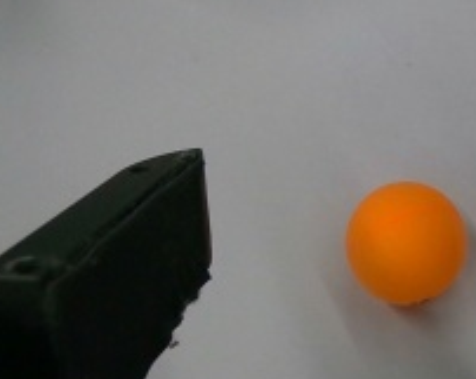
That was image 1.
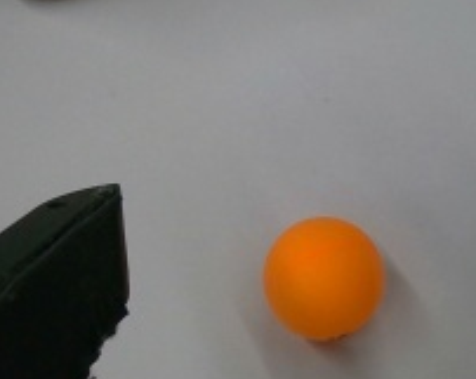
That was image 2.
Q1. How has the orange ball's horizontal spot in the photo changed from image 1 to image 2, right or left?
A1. Left

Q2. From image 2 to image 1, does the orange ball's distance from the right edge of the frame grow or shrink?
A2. Shrink

